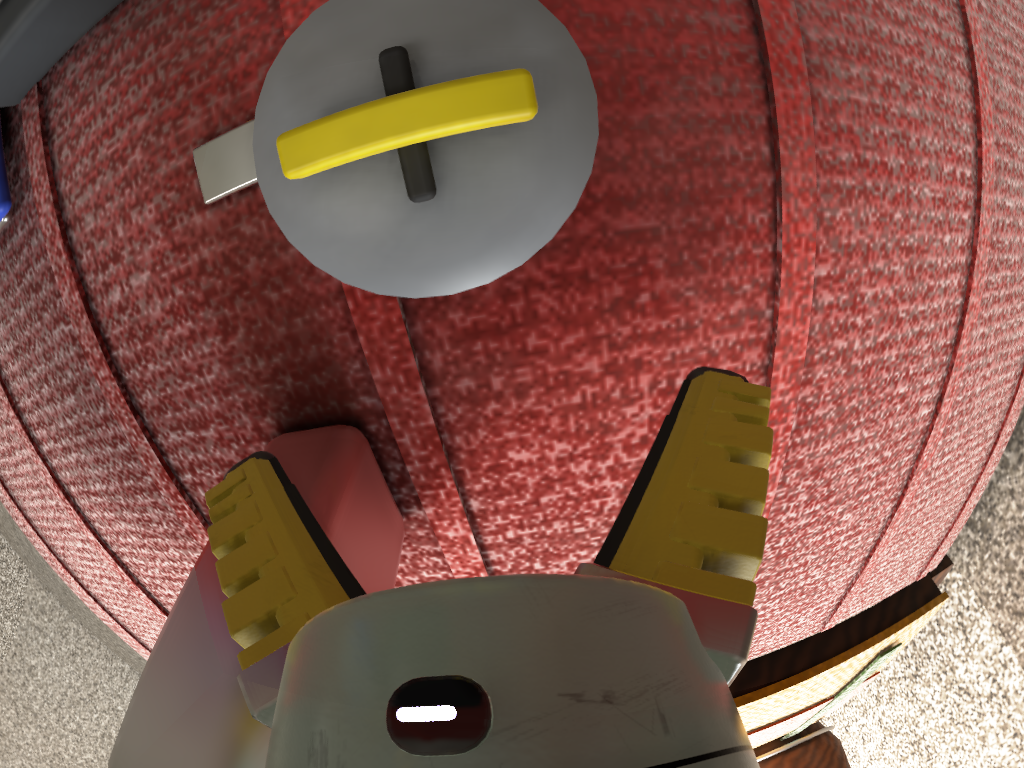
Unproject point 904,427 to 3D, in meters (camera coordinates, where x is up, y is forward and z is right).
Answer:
(-0.031, 0.212, 0.279)

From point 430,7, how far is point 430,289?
65 mm

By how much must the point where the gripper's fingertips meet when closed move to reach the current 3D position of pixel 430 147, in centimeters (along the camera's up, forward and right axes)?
(6.9, -3.8, -0.8)

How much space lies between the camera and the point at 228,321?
0.162 meters

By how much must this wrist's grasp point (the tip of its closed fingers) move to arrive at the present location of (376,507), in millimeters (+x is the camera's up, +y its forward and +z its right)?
(-35, 62, -52)

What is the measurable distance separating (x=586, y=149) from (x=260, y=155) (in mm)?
74

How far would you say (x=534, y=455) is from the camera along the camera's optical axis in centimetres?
20.2

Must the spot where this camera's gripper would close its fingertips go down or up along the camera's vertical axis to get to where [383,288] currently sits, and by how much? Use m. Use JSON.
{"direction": "up", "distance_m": 0.043}

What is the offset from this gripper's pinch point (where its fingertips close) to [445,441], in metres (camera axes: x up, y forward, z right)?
(-0.006, 0.080, -0.022)

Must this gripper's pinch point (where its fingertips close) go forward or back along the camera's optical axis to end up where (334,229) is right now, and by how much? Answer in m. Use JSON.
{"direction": "back", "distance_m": 0.031}

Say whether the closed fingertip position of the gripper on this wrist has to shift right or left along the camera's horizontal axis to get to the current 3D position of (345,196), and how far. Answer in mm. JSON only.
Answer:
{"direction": "left", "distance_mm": 28}

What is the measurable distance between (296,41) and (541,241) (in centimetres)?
7.5

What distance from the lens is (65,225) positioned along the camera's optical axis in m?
0.126

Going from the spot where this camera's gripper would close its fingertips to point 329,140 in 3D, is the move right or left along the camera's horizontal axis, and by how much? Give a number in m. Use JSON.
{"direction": "left", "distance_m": 0.025}

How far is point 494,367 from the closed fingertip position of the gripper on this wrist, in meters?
0.068

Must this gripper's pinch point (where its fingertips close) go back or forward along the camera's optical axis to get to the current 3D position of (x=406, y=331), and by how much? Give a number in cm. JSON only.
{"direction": "forward", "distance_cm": 4.7}

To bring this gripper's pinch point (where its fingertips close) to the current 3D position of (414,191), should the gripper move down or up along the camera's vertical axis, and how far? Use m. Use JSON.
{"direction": "up", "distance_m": 0.058}

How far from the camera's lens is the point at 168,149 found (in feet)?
0.399

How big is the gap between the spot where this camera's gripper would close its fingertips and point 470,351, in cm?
6.8

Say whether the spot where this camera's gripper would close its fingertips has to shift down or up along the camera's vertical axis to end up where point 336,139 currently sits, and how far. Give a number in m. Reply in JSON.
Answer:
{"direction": "up", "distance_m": 0.065}
